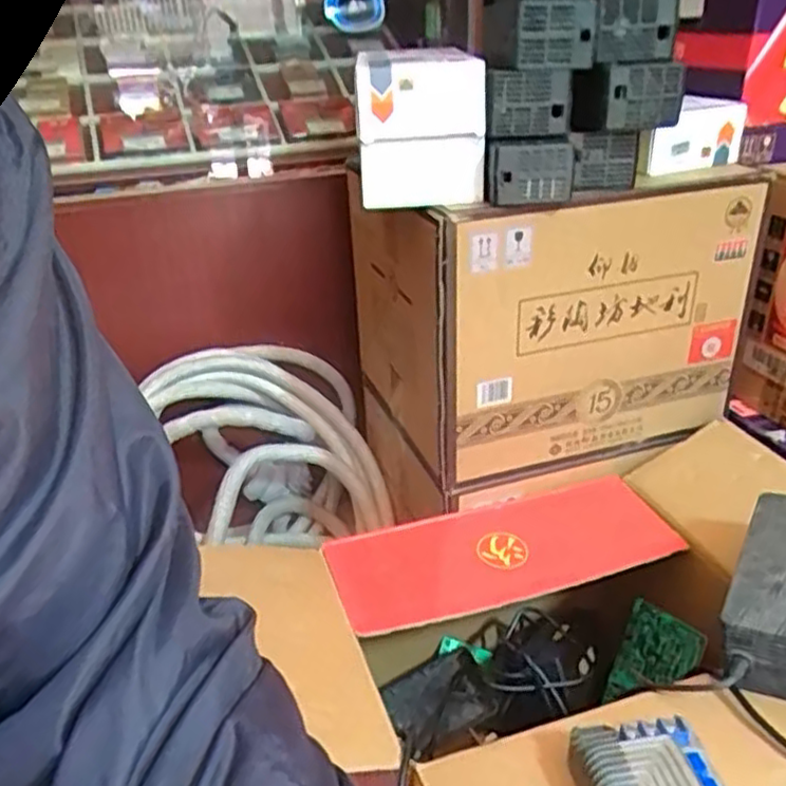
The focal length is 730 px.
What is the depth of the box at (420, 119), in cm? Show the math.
Edges: (417, 48), (417, 208)
Actual size ≈ 15.3 cm
Size in pixels = 208 - 48 = 160 px
Distance from the camera = focal length * actual size / size in pixels = 730 * 15.3 / 160 = 69.8 cm
